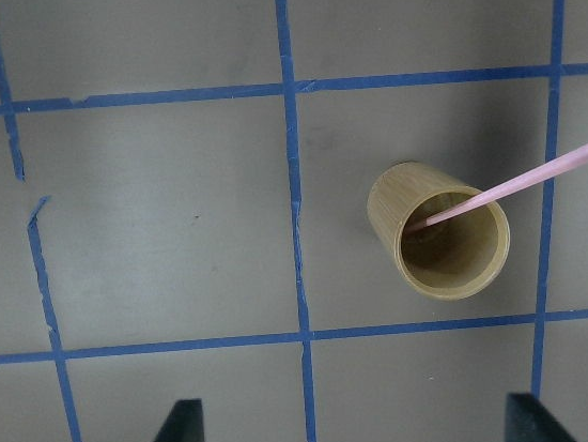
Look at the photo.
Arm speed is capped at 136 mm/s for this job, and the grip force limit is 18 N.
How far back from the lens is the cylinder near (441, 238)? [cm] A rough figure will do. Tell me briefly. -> Maybe 44 centimeters.
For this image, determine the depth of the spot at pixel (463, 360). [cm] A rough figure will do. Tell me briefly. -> 50 centimeters, roughly.
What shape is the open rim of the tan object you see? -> Round
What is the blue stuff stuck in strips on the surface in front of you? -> Tape
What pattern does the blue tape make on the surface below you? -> The blue tape forms a grid of straight, crossing lines.
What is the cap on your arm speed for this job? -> 136 mm/s
